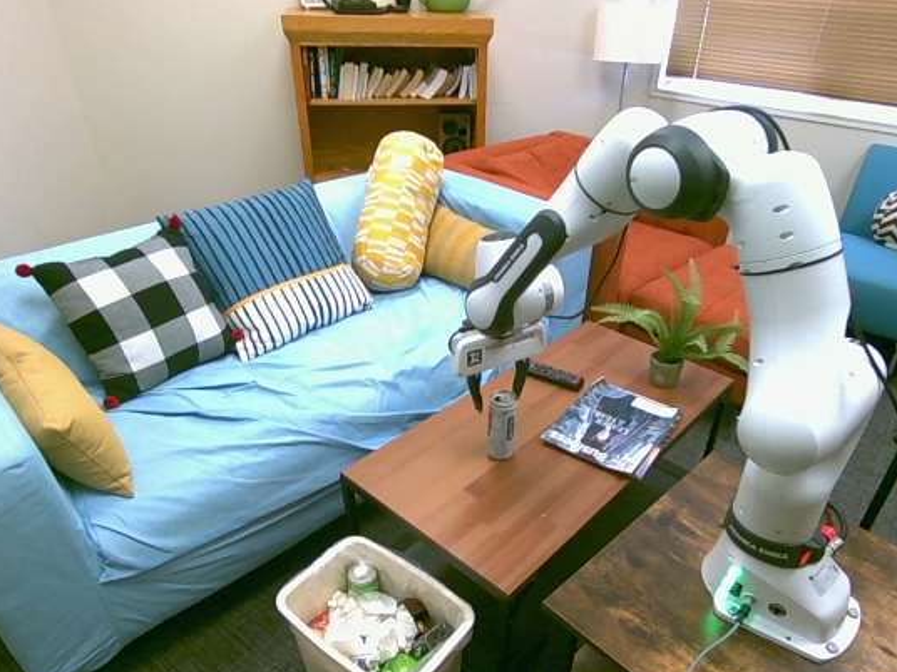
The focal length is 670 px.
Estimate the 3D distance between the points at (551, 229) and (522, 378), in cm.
44.5
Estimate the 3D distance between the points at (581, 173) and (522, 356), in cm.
45.5
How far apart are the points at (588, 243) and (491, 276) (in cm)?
16.2
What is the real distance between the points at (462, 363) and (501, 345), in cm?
8.5
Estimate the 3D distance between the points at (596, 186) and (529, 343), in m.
0.442
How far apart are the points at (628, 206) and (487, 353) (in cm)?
43.2
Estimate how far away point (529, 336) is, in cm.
127.4
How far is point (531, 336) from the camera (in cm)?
127.6
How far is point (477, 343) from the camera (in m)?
1.215
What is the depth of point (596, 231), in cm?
92.0
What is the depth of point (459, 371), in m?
1.225
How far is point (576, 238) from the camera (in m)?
0.926
